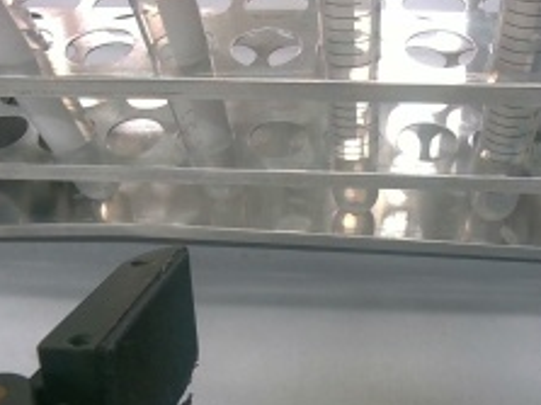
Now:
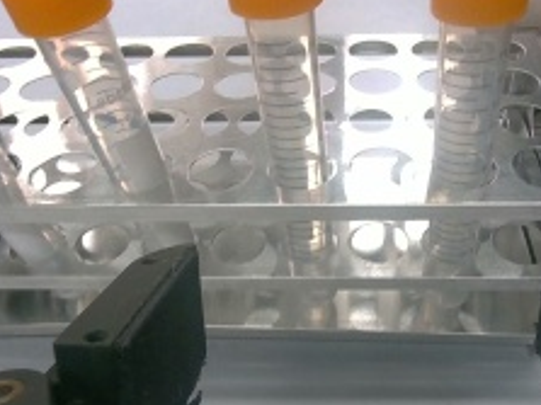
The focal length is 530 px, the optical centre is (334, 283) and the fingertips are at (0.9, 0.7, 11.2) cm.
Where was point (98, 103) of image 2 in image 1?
out of view
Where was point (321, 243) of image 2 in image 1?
[365, 138]
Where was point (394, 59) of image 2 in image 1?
out of view
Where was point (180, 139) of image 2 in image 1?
[225, 17]
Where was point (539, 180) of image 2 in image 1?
out of view
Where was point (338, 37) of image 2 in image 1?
out of view
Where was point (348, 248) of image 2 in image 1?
[391, 145]
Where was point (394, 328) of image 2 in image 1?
[434, 233]
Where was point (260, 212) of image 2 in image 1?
[303, 89]
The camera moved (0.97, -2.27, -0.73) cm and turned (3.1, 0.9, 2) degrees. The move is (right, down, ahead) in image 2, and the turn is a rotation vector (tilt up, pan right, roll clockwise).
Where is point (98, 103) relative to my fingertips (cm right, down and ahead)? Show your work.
In image 1: out of view, so can't triangulate
Estimated depth ≈ 12.7 cm
Right of the camera = (x − centre x) × depth / focal length = (98 − 334) × 12.7 / 530 = -5.7 cm
Down from the camera = (y − centre y) × depth / focal length = (103 − 283) × 12.7 / 530 = -4.3 cm
From the fingertips = (right, down, depth) − fingertips = (-5.7, -4.3, 12.7) − (0.9, 0.7, 11.2) = (-6.6, -5.0, 1.5) cm
Between the fingers? no
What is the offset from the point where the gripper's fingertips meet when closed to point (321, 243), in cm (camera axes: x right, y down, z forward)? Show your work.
In image 1: (365, 138)
Lens distortion: small
Corrected for the turn = (365, 138) rotated by (-3.1, -0.9, -2) degrees = (352, 168)
Parallax in y = 168 − 243 = -75 px
Pixels from centre = 168 − 283 = -115 px
Depth = (focal length × move down − pixels from centre × move ahead) / parallax = (530 × (-2.27) − (-115) × (-0.73)) / (-75) = (-1203.1 − 83.95) / (-75) = -1287.05 / (-75) = 17.2 cm
Right of the camera = (x − centre x) × depth / focal length = (321 − 334) × 17.2 / 530 = -0.4 cm
Down from the camera = (y − centre y) × depth / focal length = (243 − 283) × 17.2 / 530 = -1.3 cm
From the fingertips = (right, down, depth) − fingertips = (-0.4, -1.3, 17.2) − (0.9, 0.7, 11.2) = (-1.3, -2.0, 6.0) cm
Between the fingers? no
